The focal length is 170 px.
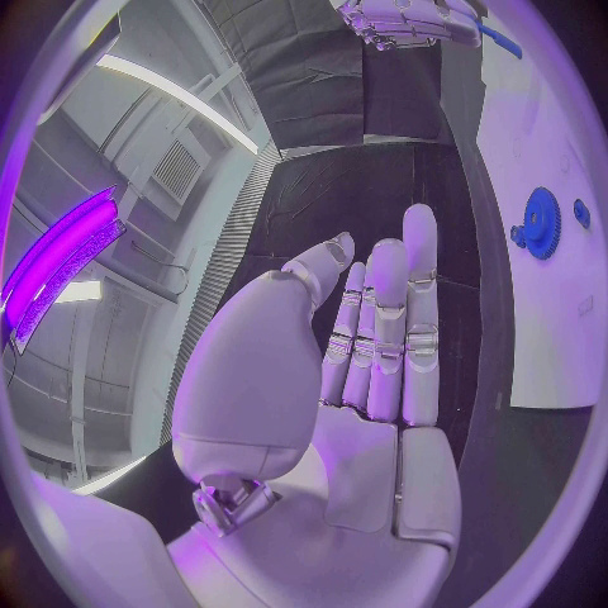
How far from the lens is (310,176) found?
1.111 metres

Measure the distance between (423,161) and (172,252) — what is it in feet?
8.563

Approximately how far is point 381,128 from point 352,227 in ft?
2.127

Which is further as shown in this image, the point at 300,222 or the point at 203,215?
the point at 203,215

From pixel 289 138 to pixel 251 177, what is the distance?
23.31 inches

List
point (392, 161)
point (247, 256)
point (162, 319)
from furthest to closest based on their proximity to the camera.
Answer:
point (162, 319), point (247, 256), point (392, 161)

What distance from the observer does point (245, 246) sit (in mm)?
1255

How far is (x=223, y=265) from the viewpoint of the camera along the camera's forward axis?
1303mm

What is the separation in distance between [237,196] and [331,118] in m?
1.088

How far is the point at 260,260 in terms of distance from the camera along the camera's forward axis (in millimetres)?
1089

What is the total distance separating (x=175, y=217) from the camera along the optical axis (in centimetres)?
165.3

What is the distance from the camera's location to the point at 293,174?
1211 millimetres

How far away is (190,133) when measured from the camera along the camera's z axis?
1.454 m

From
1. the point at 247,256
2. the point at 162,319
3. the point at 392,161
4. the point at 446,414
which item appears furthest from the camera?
the point at 162,319

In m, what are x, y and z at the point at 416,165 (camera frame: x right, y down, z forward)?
(0.643, -0.658, 0.772)

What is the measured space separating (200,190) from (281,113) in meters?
1.590

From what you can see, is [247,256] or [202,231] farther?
[202,231]

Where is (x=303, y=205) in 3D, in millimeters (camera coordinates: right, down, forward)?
(-26, -516, 1057)

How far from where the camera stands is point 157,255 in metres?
1.635

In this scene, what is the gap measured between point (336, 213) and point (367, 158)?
16.22 inches

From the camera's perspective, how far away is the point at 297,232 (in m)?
1.018

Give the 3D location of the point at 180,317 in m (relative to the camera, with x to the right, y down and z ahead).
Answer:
(-1.200, 0.098, 1.366)

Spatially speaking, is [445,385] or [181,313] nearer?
[445,385]
